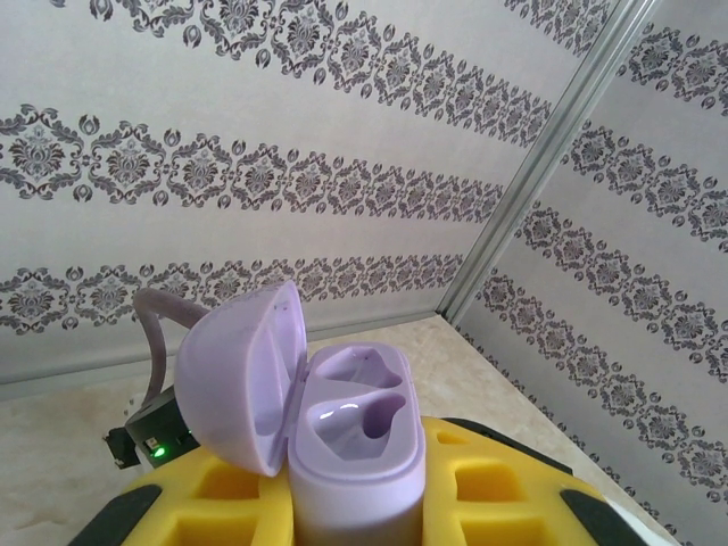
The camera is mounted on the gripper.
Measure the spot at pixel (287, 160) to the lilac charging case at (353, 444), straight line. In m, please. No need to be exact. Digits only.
0.40
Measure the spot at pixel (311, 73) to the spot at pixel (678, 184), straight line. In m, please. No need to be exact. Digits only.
0.50
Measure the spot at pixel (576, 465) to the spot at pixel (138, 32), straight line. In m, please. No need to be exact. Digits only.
0.67
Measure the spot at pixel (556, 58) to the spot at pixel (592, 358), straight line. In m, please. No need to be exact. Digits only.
0.43
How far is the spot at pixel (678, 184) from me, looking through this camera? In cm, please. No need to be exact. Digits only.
57
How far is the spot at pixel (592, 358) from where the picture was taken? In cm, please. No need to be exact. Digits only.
67
